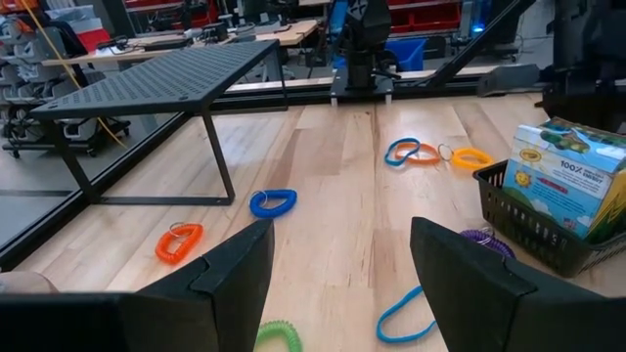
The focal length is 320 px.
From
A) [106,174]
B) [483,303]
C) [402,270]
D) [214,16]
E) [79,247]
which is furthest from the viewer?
[214,16]

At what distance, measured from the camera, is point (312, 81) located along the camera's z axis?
74.2 centimetres

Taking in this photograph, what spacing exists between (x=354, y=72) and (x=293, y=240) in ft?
1.326

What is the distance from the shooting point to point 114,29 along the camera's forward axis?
12.755ft

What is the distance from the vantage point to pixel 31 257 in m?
0.358

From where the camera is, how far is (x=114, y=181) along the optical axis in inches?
18.90

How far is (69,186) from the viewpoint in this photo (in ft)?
7.129

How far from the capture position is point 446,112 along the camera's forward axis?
54.7 cm

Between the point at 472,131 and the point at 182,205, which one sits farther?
the point at 472,131

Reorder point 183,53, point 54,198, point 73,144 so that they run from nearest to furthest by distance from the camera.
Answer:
1. point 183,53
2. point 54,198
3. point 73,144

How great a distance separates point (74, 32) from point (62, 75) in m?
0.403

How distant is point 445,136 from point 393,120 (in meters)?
0.100

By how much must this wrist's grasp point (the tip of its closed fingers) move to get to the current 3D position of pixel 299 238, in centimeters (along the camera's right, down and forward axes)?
(-2.7, 4.3, 22.3)

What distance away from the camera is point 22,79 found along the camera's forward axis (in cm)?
224.5

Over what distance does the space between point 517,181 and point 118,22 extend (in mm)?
4812

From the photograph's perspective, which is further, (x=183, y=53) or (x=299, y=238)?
(x=183, y=53)

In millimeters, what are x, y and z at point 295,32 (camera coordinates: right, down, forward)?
(-115, -851, 1834)

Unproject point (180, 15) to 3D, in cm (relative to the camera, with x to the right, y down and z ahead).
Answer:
(-108.6, -131.8, 252.3)

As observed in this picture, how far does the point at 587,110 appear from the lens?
27.6cm

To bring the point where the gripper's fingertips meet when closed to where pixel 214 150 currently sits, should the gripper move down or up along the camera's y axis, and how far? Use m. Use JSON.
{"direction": "up", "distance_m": 0.052}

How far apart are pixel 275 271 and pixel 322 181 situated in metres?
0.153

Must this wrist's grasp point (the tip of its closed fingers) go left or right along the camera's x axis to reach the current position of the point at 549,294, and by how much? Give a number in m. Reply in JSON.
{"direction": "right", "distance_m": 0.033}

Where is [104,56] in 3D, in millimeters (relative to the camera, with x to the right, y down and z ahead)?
(-1310, -762, 1942)

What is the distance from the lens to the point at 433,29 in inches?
153.36

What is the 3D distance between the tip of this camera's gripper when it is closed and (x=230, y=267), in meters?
0.049

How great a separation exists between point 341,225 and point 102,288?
0.805ft
